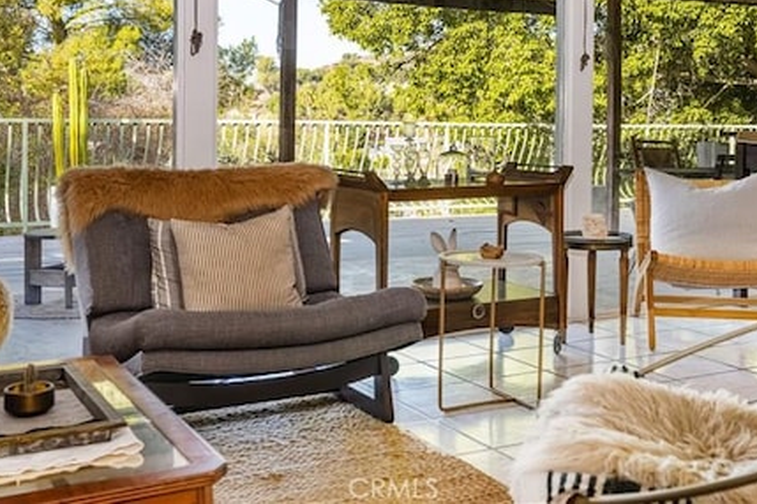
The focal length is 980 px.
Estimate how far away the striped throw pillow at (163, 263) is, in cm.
344.1
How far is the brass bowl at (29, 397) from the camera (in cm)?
213.1
